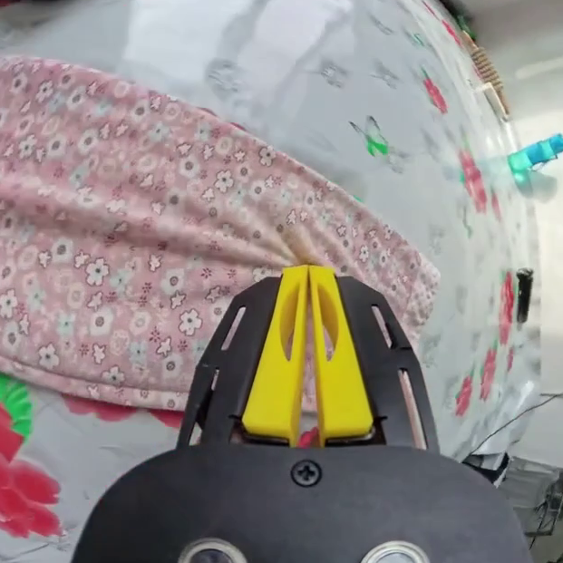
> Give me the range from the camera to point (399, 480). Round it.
About 4 cm.
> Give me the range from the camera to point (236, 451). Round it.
About 5 cm.
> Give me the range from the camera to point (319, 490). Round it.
About 4 cm.
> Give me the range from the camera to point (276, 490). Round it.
About 4 cm.
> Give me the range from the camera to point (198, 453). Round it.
About 5 cm.
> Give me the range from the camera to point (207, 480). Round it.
About 4 cm.
